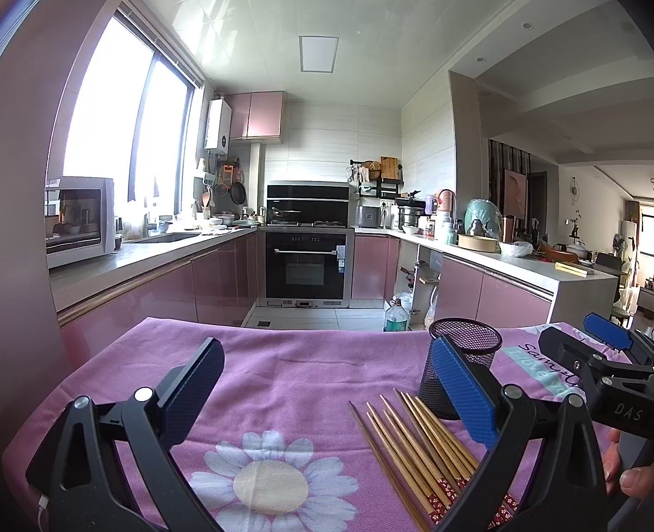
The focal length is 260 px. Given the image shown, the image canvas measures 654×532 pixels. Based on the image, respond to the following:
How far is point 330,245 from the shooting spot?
7.959ft

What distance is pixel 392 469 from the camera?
0.573 feet

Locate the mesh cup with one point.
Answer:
(439,387)

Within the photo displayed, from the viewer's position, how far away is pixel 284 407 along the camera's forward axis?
25.9 centimetres

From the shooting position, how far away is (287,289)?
2.500m

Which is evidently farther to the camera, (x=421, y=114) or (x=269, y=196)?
(x=269, y=196)

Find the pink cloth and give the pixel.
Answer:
(283,372)

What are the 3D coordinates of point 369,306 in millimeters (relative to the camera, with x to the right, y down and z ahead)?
(431, 408, 2576)

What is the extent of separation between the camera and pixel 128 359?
280 millimetres

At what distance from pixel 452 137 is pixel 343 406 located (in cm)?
204.1

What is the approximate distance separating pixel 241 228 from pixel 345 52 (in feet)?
5.552

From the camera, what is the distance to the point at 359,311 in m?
2.478

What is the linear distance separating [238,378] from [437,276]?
1.705 meters

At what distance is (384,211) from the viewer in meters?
2.602

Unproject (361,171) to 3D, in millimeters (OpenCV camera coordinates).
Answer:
(389, -1073, 2785)

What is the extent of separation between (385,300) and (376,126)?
6.639ft

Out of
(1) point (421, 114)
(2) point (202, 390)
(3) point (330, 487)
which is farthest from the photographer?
(1) point (421, 114)

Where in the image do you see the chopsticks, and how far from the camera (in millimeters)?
[413, 448], 196 millimeters

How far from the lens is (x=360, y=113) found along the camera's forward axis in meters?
2.697

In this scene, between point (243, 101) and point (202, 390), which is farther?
point (243, 101)
